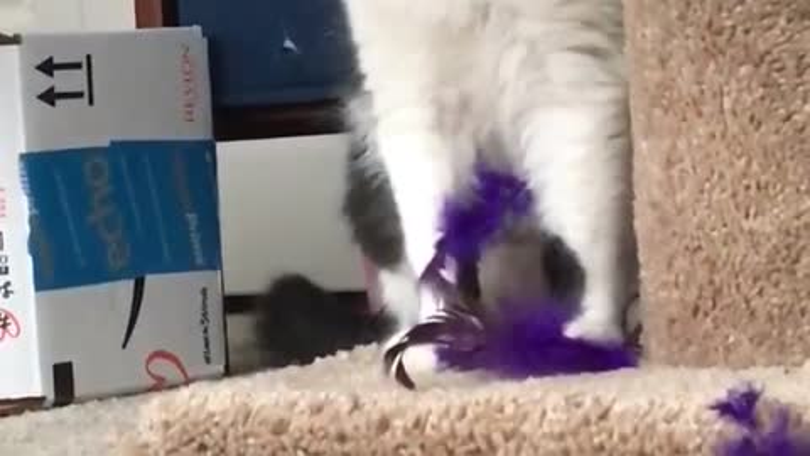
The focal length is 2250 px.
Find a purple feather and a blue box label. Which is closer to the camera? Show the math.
Purple feather: at (535, 347), depth ≈ 117.8 cm
Blue box label: at (122, 211), depth ≈ 155.5 cm
Comparison: 117.8 < 155.5
Closer to the camera: purple feather
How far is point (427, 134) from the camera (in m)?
1.37
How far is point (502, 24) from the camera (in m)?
1.32
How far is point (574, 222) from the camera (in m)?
1.32
